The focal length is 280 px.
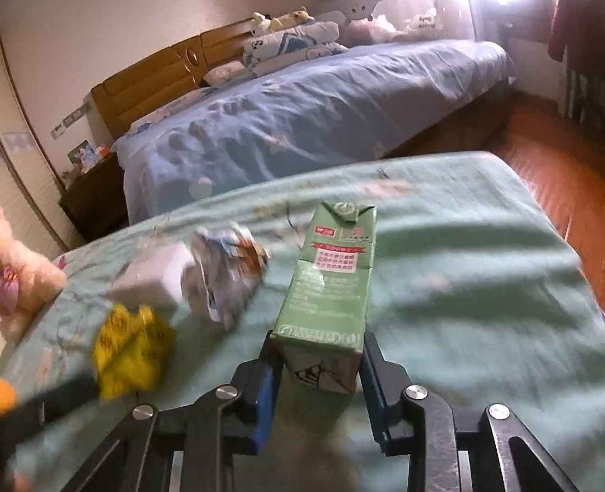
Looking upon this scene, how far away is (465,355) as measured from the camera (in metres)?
0.11

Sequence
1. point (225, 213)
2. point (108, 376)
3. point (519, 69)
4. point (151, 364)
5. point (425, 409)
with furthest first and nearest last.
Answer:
point (519, 69), point (225, 213), point (151, 364), point (108, 376), point (425, 409)

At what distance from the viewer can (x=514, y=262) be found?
13.1cm

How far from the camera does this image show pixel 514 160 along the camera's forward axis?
994 mm

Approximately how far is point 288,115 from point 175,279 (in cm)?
38.0

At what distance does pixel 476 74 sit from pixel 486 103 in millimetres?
210

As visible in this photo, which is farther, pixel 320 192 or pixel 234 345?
pixel 320 192

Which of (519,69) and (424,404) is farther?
(519,69)

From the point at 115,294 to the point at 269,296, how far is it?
0.14 metres

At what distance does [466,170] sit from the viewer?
0.704ft

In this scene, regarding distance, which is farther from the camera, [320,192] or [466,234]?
[320,192]

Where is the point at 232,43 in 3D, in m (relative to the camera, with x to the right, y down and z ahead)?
(-0.644, -1.818, 2.010)

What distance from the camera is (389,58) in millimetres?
625

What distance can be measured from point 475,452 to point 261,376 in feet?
0.24

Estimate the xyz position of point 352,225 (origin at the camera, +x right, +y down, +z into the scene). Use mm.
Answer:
(24, -10, 134)

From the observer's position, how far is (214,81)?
1934 millimetres

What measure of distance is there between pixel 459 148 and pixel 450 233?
3.166 feet

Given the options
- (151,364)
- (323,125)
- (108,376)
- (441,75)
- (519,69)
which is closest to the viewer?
(108,376)

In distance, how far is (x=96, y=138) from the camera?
1673mm

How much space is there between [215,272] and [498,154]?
4.546ft

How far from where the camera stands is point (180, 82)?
1886 mm

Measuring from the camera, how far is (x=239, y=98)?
0.48 meters

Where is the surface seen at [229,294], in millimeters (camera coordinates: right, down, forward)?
(-43, 28, 162)
